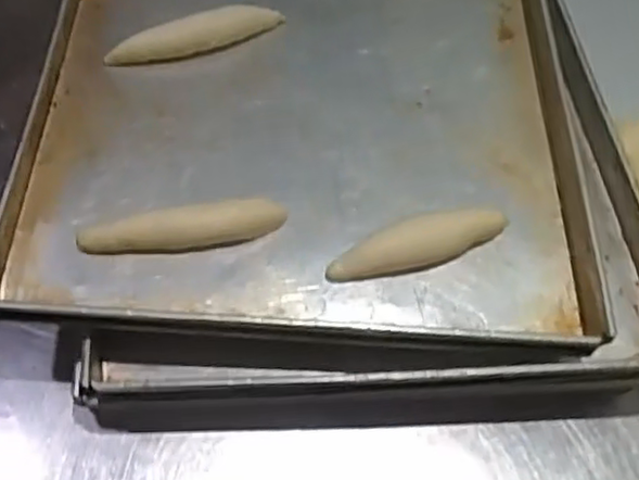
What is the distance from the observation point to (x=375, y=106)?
542 millimetres

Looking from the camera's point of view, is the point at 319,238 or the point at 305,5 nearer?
the point at 319,238

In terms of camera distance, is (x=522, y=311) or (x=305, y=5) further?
(x=305, y=5)

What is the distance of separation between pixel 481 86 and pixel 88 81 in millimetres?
297

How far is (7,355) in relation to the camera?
49.0 cm

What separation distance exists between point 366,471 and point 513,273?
16.2 centimetres

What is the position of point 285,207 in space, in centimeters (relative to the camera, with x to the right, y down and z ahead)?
(-2.3, -2.2, 50.2)

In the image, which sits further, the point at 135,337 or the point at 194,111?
the point at 194,111

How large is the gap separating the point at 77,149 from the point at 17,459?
0.698ft

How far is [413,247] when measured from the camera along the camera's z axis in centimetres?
47.6

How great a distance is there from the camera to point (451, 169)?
1.713ft

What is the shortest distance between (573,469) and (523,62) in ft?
0.98

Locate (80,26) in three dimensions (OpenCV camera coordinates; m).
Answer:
(-0.189, -0.169, 0.559)

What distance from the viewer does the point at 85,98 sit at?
1.718ft

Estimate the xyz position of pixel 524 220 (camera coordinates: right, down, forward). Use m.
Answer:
(0.139, -0.013, 0.507)

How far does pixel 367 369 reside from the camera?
0.47 meters

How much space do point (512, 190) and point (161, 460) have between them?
301 mm

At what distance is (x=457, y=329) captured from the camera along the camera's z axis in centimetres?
46.9

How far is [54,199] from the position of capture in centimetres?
47.8

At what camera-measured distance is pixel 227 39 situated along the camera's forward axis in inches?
22.15

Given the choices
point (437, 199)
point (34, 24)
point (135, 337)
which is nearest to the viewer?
point (135, 337)

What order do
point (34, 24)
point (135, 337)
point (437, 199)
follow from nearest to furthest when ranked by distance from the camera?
1. point (135, 337)
2. point (437, 199)
3. point (34, 24)

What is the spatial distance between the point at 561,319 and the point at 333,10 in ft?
0.97
